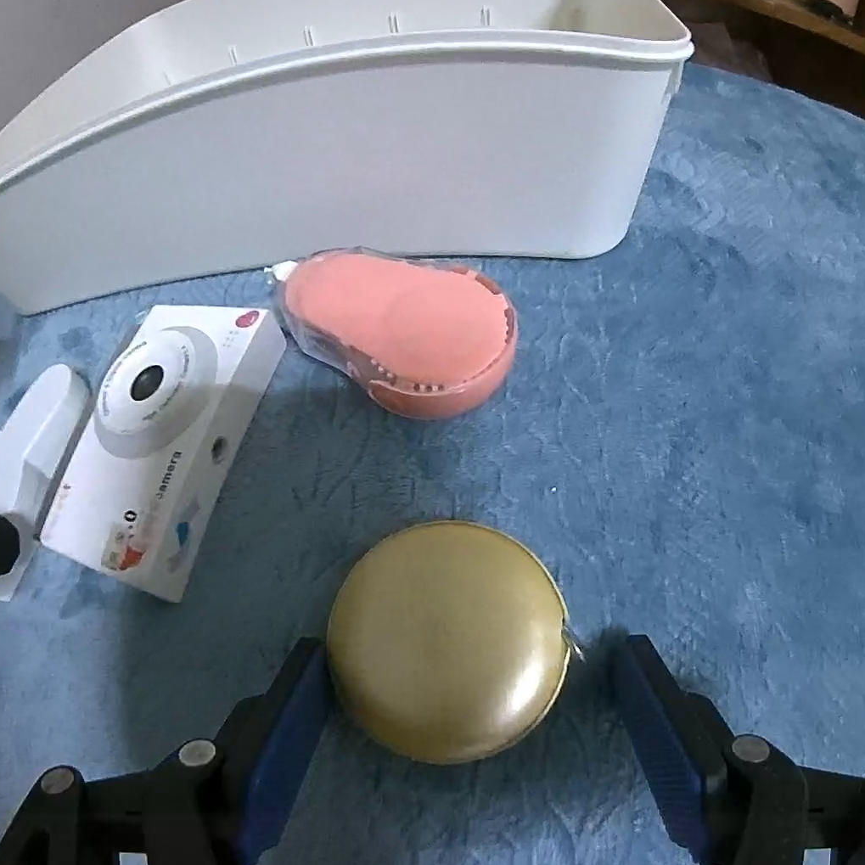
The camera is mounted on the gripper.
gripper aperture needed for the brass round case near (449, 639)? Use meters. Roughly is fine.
0.05
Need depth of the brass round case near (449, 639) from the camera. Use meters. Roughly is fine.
0.10
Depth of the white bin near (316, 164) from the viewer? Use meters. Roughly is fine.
0.12
